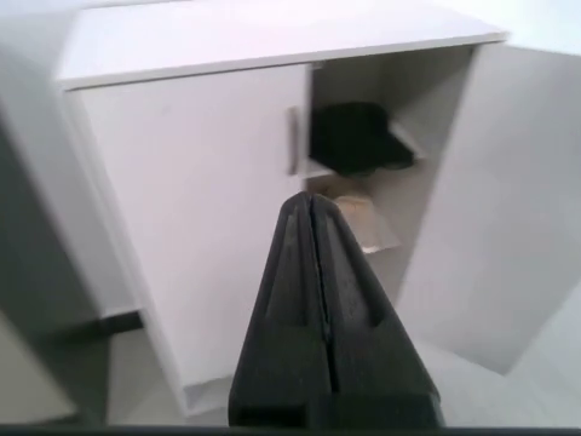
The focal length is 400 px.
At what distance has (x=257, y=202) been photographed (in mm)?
525

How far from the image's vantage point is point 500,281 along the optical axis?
67.4 centimetres

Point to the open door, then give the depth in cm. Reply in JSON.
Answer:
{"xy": [546, 207], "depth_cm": 57.1}

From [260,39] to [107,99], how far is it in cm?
17.8

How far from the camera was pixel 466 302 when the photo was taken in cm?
73.6

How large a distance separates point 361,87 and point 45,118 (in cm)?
56.1

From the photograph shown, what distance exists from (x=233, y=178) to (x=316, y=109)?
27.7 cm

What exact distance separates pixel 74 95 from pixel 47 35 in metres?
0.295

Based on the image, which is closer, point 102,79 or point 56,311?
point 102,79

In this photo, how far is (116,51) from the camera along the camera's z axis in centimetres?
41.0

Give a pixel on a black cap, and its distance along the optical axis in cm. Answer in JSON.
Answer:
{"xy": [357, 137], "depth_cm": 65.6}

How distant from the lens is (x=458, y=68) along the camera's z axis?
54.1cm

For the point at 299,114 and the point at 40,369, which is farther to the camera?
the point at 40,369

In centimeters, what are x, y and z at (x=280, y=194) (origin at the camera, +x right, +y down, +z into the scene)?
(-1.5, -3.1, 52.6)

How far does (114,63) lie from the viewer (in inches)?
15.07

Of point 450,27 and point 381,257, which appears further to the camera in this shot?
point 381,257

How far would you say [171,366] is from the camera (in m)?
0.711

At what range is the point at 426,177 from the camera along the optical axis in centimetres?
66.4

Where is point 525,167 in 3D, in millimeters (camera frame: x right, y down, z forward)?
(316, -68, 551)
